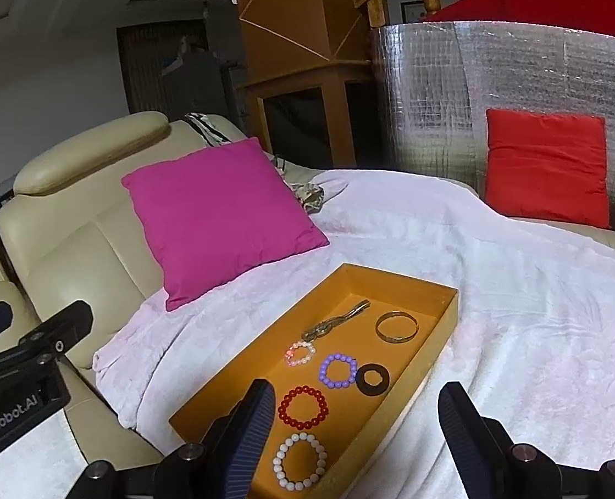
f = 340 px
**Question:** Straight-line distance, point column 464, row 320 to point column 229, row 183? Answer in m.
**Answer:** 0.593 m.

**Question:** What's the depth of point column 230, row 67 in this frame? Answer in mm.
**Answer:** 4413 mm.

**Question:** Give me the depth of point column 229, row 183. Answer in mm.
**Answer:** 782 mm.

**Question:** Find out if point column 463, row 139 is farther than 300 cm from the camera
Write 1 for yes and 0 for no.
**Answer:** 0

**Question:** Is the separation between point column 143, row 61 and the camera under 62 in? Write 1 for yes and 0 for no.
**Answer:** 0

